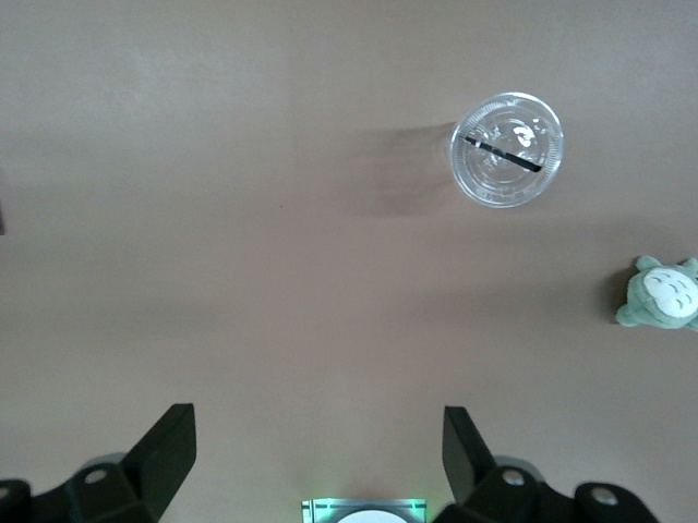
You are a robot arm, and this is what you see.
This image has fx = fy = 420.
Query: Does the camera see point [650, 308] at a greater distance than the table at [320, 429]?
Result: no
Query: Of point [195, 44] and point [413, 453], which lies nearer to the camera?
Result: point [195, 44]
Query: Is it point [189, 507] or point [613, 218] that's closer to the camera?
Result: point [613, 218]
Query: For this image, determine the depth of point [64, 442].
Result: 25.1 inches
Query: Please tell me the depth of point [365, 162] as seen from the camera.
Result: 20.1 inches
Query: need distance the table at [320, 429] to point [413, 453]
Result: 5.8 inches
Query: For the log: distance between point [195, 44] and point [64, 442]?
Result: 23.9 inches
